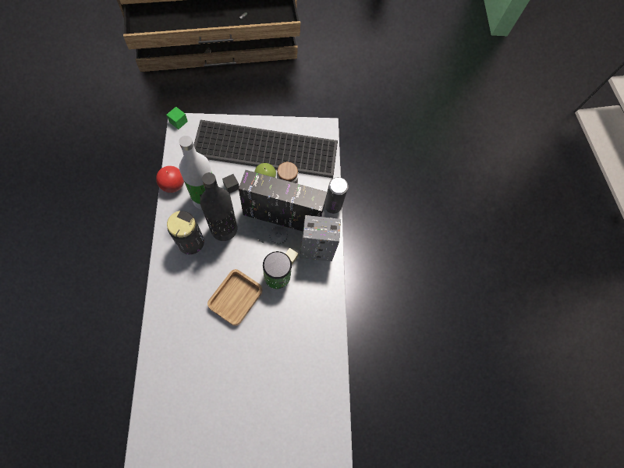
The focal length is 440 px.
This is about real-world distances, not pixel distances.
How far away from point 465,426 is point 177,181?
1.40 m

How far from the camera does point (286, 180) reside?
3.876ft

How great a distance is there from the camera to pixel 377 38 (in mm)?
2382

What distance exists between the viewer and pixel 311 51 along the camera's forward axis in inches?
91.13

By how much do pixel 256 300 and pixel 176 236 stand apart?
26.9cm

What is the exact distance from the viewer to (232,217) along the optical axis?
3.745 ft

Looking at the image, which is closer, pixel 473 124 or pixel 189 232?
pixel 189 232

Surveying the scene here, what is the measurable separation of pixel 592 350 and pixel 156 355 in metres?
1.75

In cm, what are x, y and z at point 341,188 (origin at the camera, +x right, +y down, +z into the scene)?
(7.9, -12.3, 118.0)

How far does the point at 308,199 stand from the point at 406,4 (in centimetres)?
191.0

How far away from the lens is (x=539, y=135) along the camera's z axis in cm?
222.8

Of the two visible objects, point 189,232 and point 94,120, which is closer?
point 189,232

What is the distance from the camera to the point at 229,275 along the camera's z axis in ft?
3.88

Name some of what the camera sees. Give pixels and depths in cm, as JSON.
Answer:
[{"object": "bottle", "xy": [193, 169], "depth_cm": 107.8}, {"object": "tray", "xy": [235, 297], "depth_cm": 118.4}, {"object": "cube", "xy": [177, 118], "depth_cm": 133.0}, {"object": "can", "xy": [335, 195], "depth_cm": 118.3}]

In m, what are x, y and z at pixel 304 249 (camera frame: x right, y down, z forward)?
(-0.020, 0.043, 1.172)

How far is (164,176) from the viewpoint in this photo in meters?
1.23

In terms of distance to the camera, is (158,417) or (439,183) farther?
(439,183)

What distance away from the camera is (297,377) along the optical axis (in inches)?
44.27
